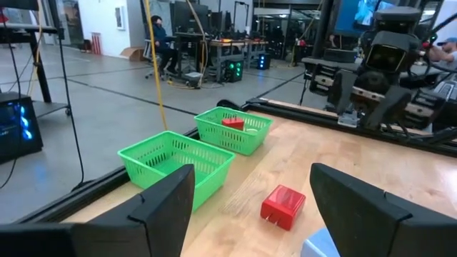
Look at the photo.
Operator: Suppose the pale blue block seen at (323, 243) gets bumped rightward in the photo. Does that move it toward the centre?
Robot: no
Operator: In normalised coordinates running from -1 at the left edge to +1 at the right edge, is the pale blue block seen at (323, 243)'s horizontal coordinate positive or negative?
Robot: positive
